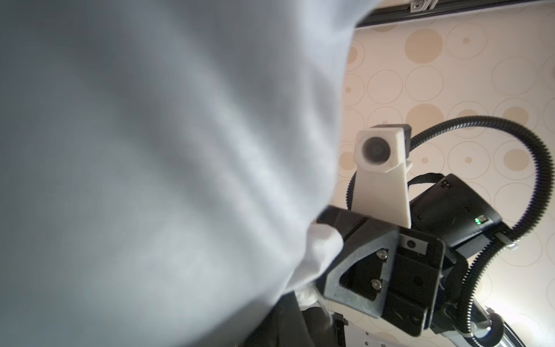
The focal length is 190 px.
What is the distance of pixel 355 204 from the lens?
0.633 ft

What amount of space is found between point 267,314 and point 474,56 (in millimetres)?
858

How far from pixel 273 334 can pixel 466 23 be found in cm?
90.2

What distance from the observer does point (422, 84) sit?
60.8cm

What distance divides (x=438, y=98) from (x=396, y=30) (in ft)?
0.816

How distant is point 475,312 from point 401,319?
16.1 cm

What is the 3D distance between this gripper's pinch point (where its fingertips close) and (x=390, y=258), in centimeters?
10.3

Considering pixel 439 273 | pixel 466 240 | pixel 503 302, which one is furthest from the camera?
pixel 503 302

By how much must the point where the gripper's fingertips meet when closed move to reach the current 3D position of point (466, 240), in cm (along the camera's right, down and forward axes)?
(18.8, 1.2, 9.5)

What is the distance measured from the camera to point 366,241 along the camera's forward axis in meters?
0.137

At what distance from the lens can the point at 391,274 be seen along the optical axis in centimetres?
15.1

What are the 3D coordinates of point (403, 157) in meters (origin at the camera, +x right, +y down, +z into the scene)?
(0.104, -0.011, 0.159)

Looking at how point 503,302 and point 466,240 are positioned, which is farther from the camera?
point 503,302

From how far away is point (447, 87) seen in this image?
588 mm

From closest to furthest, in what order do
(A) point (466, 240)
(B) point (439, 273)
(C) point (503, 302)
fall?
(B) point (439, 273)
(A) point (466, 240)
(C) point (503, 302)

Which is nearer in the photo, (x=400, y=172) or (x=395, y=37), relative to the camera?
(x=400, y=172)

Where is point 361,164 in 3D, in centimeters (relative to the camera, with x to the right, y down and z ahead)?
(7.5, -0.6, 17.2)

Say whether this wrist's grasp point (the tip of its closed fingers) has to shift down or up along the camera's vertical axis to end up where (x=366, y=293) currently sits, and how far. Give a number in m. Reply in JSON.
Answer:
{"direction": "down", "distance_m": 0.035}

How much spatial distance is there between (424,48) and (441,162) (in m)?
0.340

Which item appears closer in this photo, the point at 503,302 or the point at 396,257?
the point at 396,257

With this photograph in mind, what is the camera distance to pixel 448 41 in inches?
23.28

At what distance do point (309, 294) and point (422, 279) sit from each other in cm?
9.8

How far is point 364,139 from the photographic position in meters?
0.167

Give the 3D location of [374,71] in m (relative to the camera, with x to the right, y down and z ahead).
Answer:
(0.331, -0.315, 0.648)

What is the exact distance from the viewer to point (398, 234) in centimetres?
15.1

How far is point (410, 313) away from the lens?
5.53 inches
